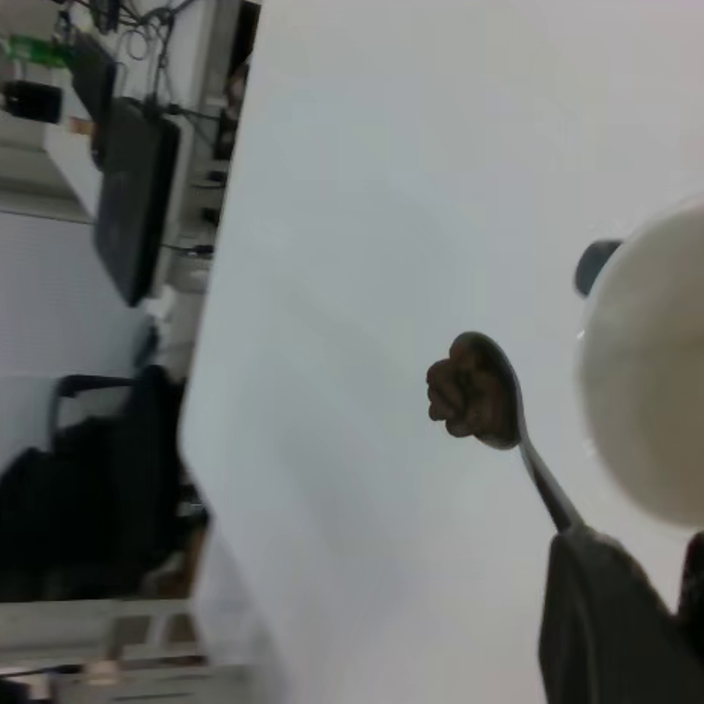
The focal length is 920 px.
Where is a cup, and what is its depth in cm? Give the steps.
Pixel: (677, 348)
Edge pixels: (676, 206), (676, 523)
Apparent size = 523 - 206 = 317 px
True size: about 7.3 cm
Depth = focal length * true size / apparent size = 920 * 7.3 / 317 = 21.2 cm
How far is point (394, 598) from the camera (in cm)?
48.1
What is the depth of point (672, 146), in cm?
33.3
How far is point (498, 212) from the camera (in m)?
0.42
